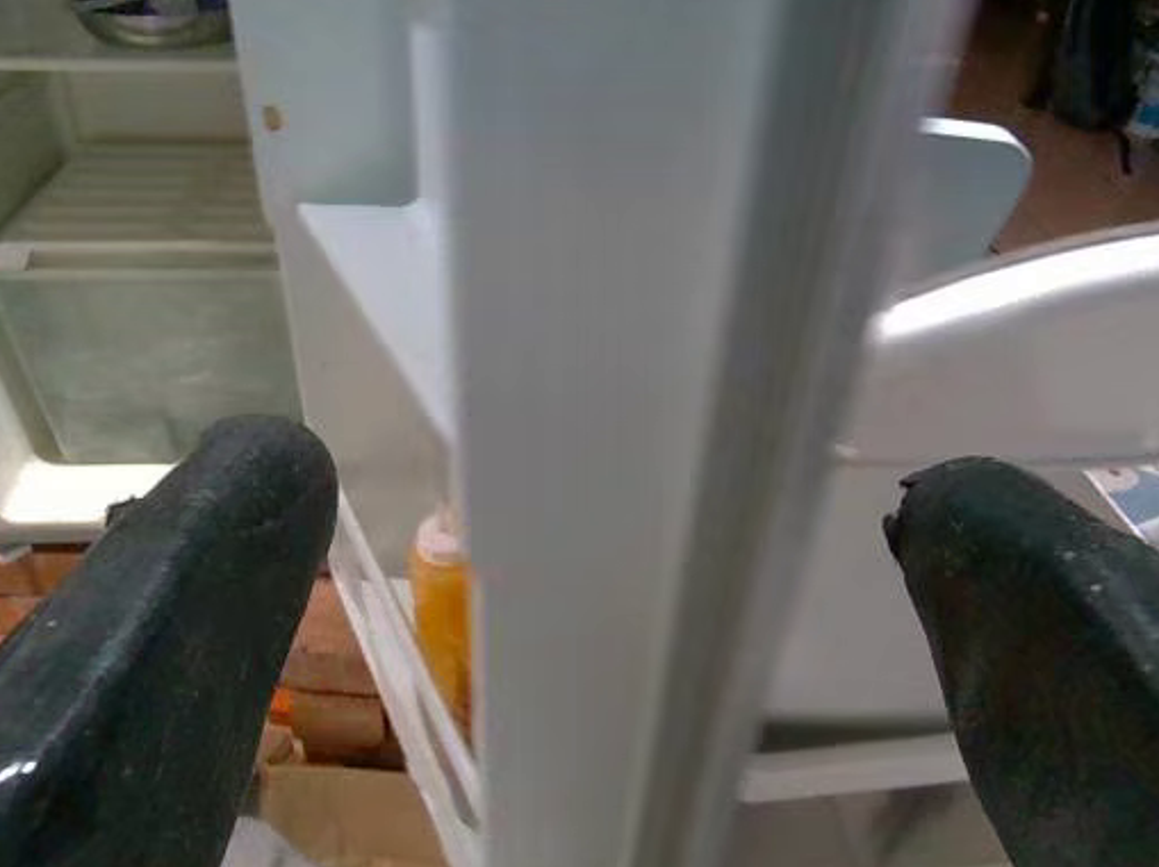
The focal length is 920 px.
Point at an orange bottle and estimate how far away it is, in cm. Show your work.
Location: (440, 565)
Edges: (440, 506), (440, 695)
Span in pixels = 695 - 506 = 189 px
Real span: about 11.5 cm
Distance = focal length * real span / span in pixels = 920 * 11.5 / 189 = 56.0 cm
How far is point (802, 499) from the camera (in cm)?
29.8
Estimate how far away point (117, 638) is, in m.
0.062
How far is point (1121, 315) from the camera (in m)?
0.278
